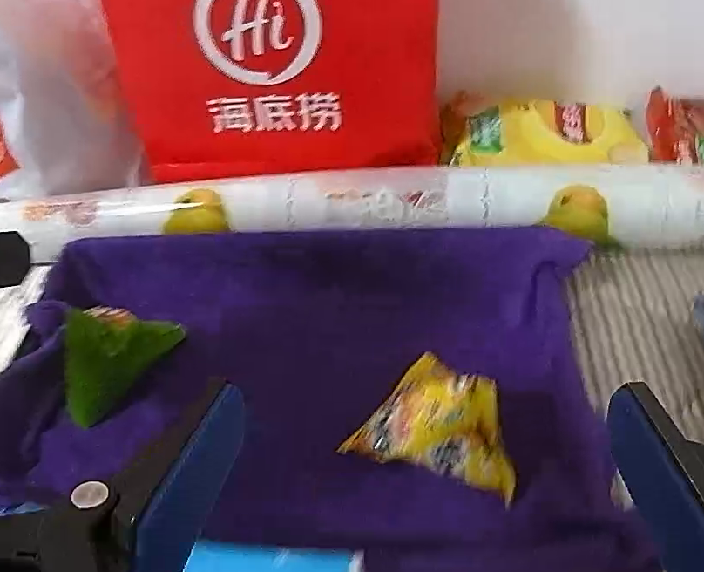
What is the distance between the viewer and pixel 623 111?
1.392 feet

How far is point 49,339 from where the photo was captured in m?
0.301

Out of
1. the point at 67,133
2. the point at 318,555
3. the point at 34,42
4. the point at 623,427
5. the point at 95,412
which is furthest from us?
the point at 67,133

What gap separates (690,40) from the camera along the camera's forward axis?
1.198 feet

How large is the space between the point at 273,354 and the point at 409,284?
93 mm

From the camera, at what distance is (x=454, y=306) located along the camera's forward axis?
12.46 inches

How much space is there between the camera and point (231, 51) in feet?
1.049

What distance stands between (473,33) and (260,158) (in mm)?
202

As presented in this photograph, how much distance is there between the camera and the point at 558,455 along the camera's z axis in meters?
0.228

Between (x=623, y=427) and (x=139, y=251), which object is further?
(x=139, y=251)

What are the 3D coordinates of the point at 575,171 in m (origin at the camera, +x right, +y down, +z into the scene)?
(0.142, -0.073, 0.317)

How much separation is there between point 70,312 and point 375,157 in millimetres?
223

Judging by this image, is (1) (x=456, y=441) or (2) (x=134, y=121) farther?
(2) (x=134, y=121)

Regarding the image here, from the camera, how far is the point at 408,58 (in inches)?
12.26

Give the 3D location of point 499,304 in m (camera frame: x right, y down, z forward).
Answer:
(0.086, 0.012, 0.306)

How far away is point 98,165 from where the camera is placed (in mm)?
395

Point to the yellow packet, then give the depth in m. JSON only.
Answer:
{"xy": [443, 430], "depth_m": 0.223}

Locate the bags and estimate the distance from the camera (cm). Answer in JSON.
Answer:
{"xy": [599, 137], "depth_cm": 37.2}

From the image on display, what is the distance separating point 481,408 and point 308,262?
0.164m

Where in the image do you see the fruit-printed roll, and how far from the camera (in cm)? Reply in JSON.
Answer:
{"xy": [416, 207], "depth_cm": 32.6}
